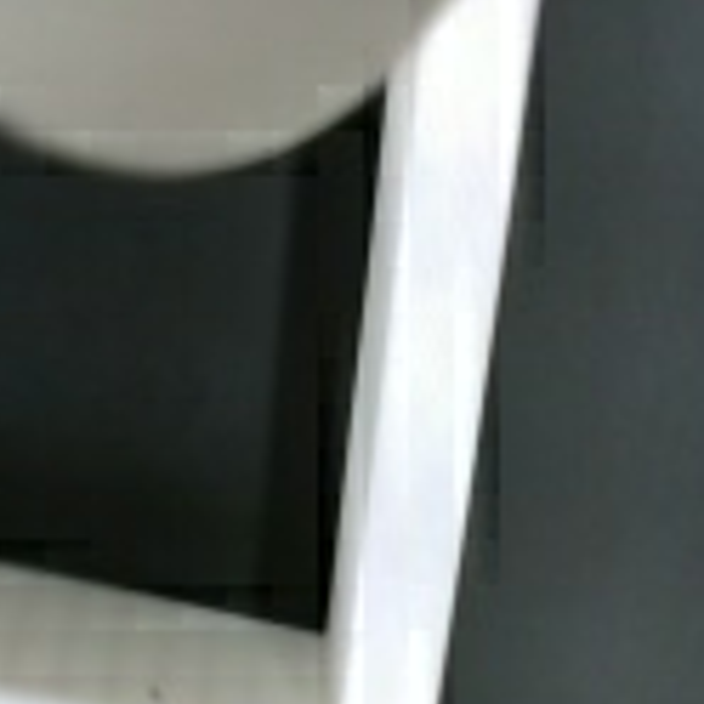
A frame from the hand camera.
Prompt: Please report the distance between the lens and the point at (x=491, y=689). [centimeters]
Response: Its depth is about 22.1 centimeters.

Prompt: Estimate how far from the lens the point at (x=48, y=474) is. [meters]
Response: The depth is 0.198 meters.

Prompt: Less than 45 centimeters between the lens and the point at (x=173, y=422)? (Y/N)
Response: Y

